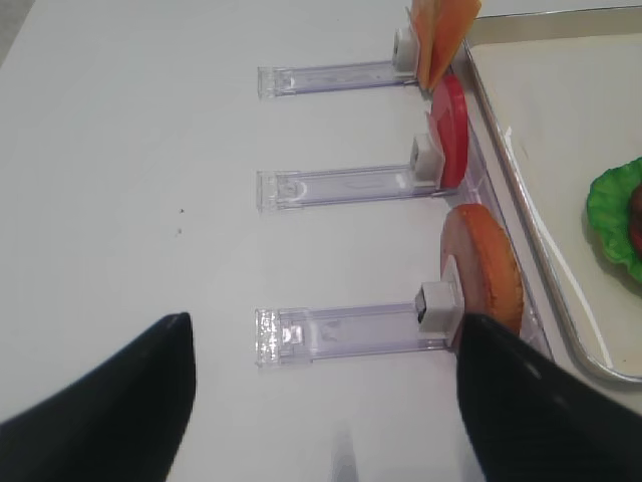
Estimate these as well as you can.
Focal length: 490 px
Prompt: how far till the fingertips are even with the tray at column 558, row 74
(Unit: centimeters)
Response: Approximately 38.1 cm.

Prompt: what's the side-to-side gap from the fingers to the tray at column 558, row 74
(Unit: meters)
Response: Right 0.225 m.

